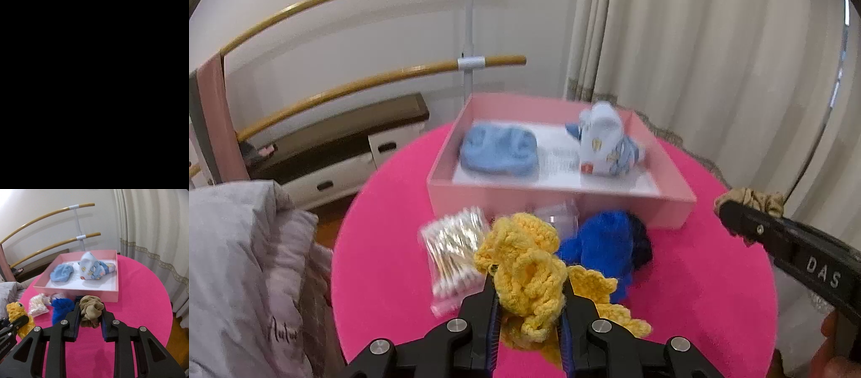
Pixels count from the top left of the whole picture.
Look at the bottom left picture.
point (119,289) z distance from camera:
27.9 cm
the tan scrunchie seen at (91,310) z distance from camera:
8.0 cm
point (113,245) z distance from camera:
179.4 cm
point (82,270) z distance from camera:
29.7 cm
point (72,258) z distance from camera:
44.8 cm
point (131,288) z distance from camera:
27.5 cm
